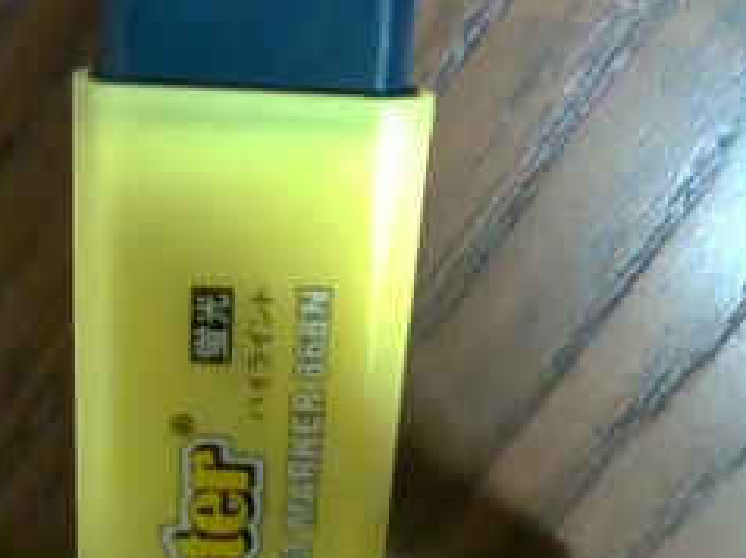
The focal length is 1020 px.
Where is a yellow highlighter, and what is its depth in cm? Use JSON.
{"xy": [252, 114], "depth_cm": 6.8}
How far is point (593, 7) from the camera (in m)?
0.080
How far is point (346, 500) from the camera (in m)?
0.078
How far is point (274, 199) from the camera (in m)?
0.070
